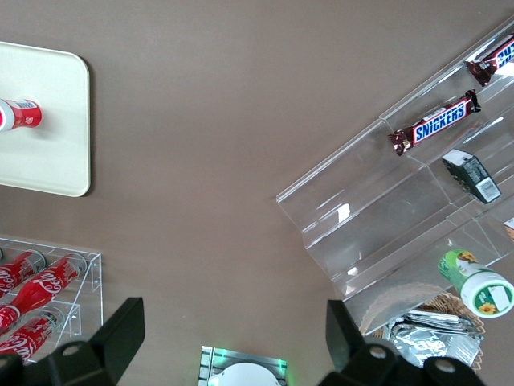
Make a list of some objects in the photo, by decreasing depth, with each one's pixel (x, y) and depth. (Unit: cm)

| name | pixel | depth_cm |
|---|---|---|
| clear plastic bin | [379, 223] | 59.9 |
| chocolate bar | [403, 140] | 50.1 |

